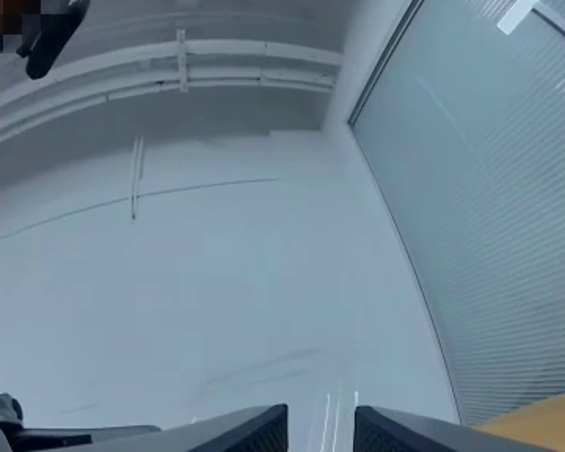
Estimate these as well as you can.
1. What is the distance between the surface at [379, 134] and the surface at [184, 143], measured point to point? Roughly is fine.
About 120 centimetres, straight-line.
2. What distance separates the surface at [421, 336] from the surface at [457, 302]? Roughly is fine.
Straight line: 28 centimetres.
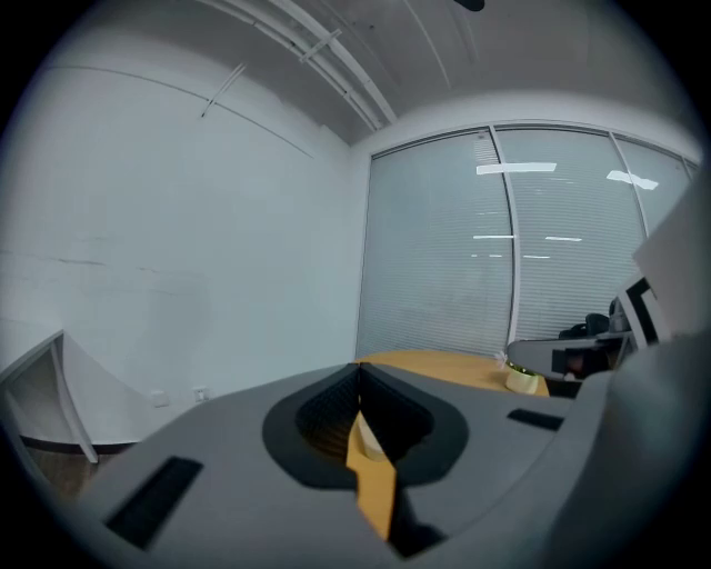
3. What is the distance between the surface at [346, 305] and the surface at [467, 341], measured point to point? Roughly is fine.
About 90 centimetres, straight-line.
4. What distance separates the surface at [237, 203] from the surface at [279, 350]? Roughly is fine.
Straight line: 94 centimetres.
